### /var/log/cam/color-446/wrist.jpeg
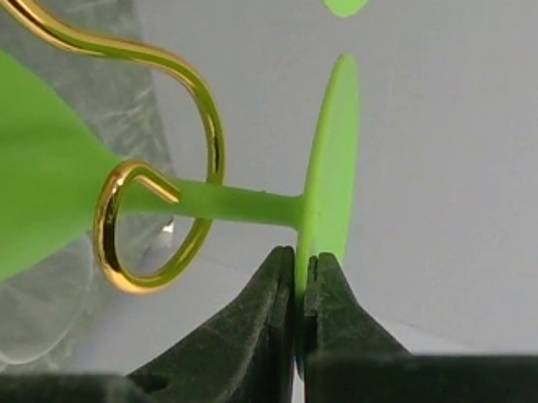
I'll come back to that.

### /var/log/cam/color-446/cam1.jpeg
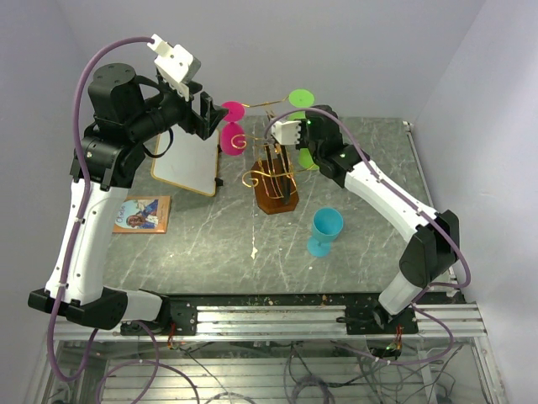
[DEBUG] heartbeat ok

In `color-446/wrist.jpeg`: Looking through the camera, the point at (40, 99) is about 161mm away.
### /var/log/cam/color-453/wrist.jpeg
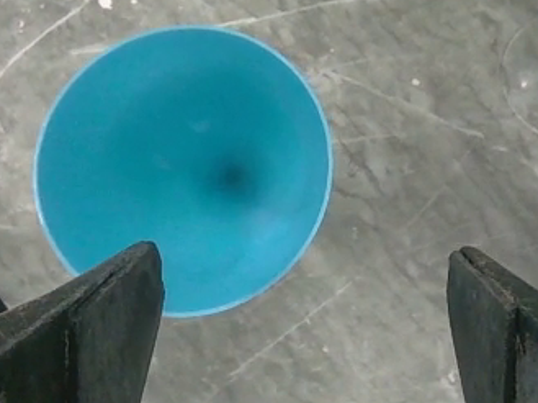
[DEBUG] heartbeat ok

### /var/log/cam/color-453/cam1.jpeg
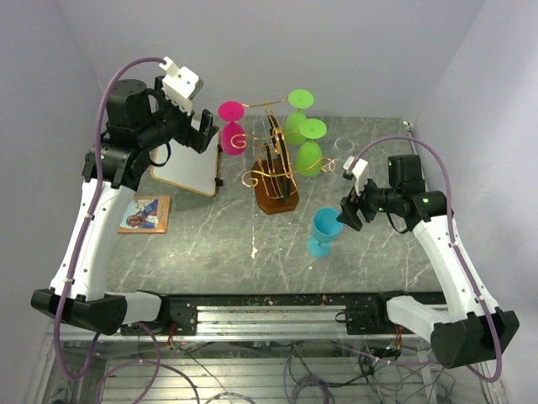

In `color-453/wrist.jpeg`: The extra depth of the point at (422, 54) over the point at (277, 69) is 150mm.
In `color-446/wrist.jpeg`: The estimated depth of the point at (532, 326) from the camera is 592mm.
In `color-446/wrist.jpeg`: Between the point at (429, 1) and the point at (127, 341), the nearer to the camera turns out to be the point at (429, 1).
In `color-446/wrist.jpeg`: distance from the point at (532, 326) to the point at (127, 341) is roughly 402mm
